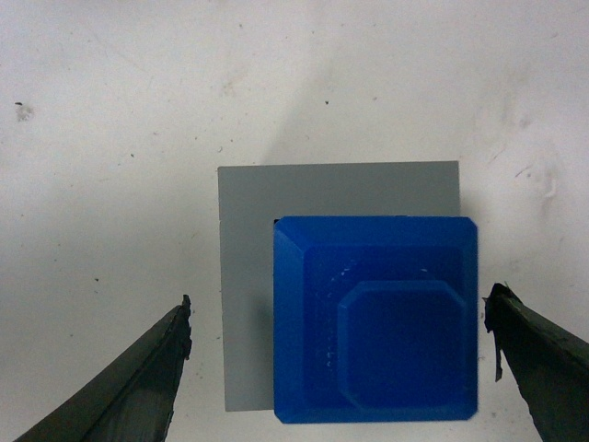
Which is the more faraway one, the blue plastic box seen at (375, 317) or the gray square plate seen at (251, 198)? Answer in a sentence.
That would be the gray square plate.

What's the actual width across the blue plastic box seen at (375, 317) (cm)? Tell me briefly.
Around 4.2 centimetres across.

